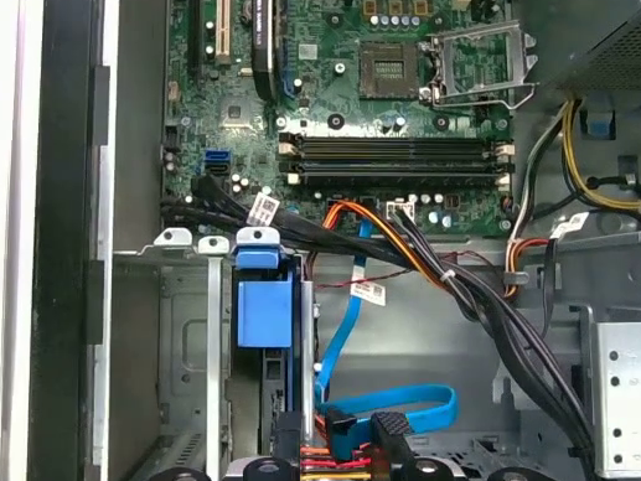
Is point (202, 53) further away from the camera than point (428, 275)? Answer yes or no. yes
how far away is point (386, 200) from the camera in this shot 13.4 inches
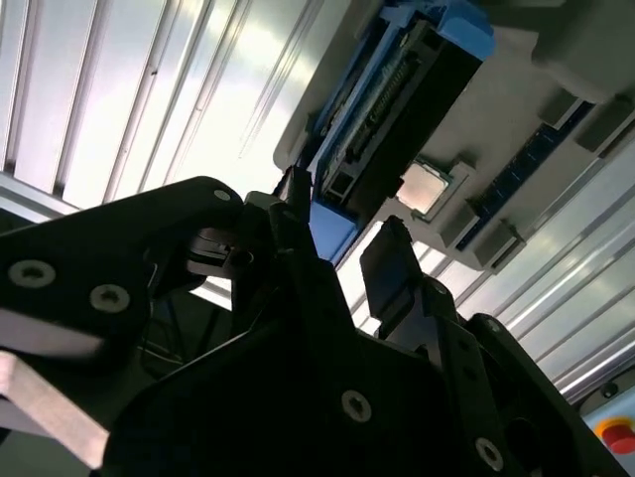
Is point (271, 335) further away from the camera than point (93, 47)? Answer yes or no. no
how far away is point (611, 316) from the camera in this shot 14.6 inches
